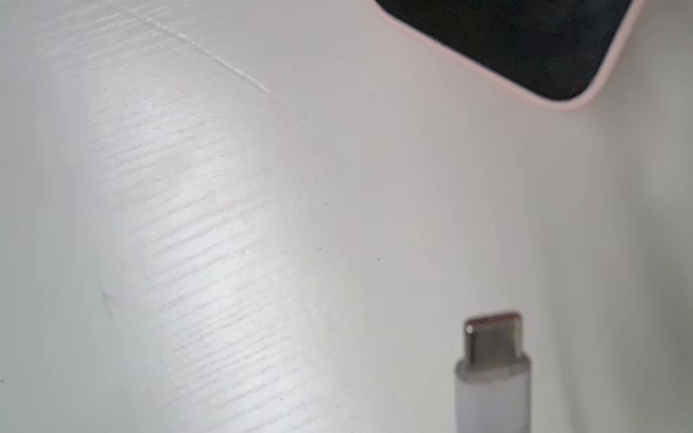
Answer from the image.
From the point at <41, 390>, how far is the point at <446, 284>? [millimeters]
129 millimeters.
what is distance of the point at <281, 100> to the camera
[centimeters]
19.6 centimeters.
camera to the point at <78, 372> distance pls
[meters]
0.211 meters.
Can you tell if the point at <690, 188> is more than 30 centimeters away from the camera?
No.
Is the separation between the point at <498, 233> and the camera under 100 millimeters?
No.
